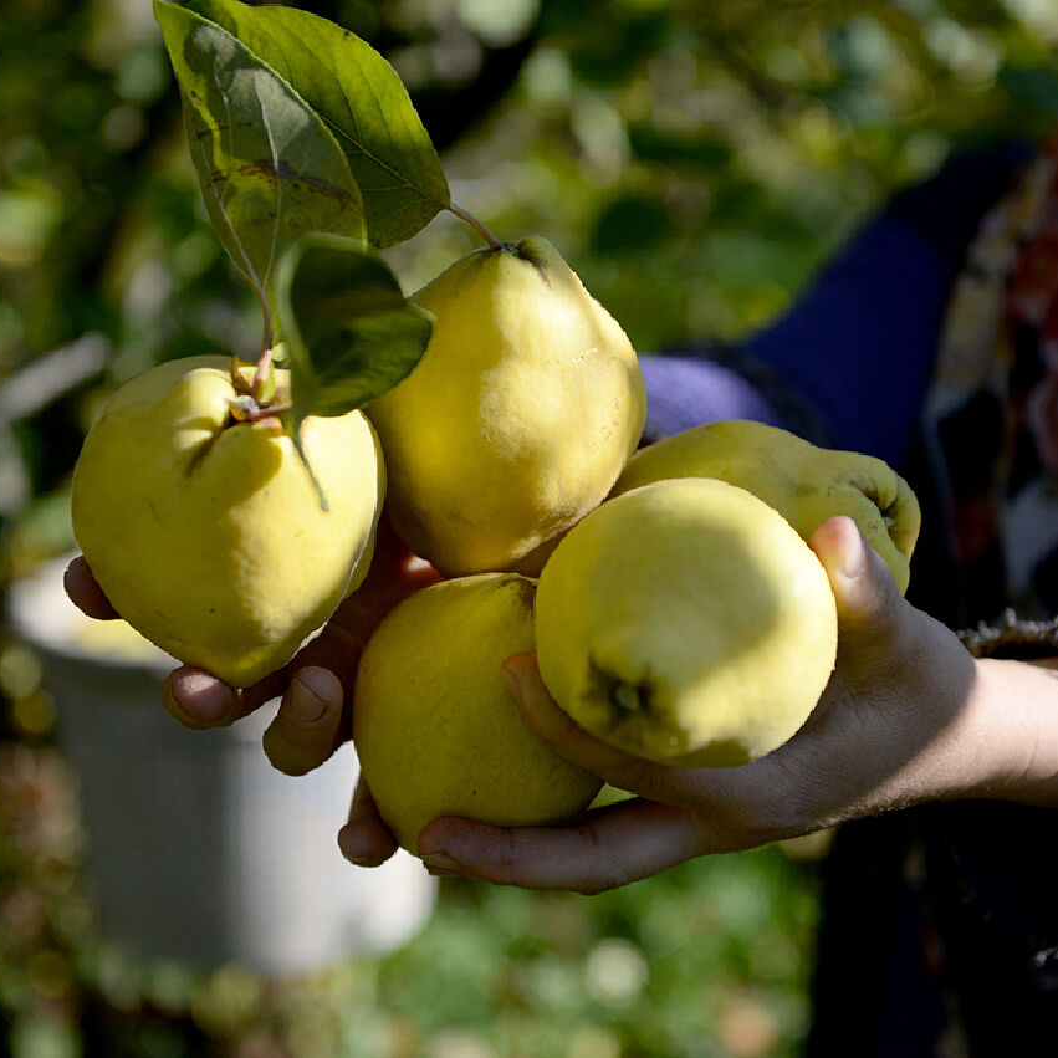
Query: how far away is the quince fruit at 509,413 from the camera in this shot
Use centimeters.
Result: 48.3 cm
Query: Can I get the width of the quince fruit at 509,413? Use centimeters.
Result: 6.7 cm
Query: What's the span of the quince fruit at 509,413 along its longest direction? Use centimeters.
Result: 9.5 cm
